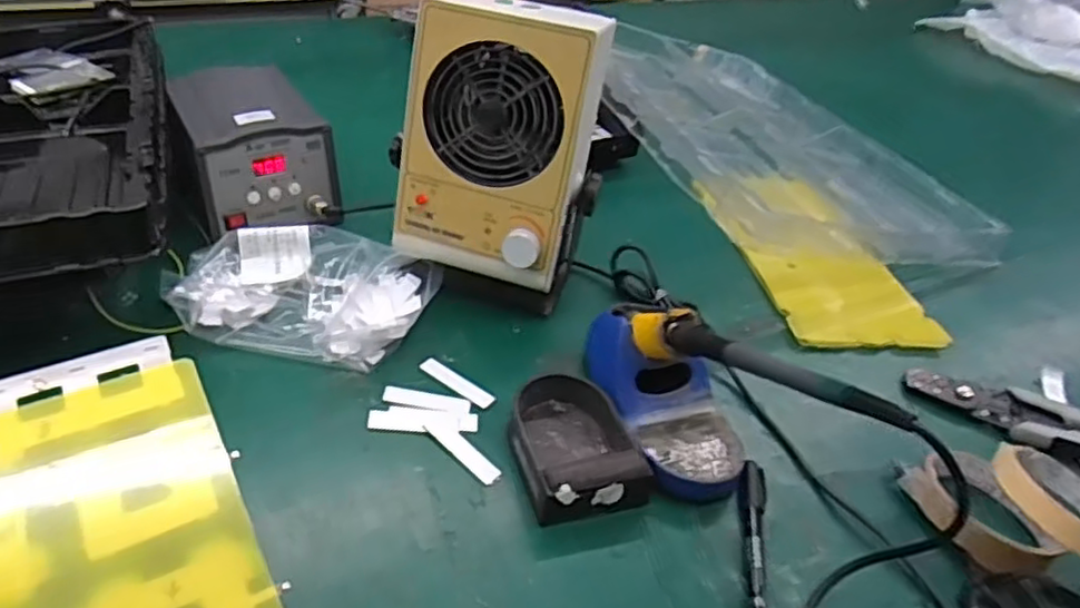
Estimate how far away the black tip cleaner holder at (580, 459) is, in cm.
51.2
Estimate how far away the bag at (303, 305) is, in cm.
62.1
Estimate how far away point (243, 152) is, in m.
0.71
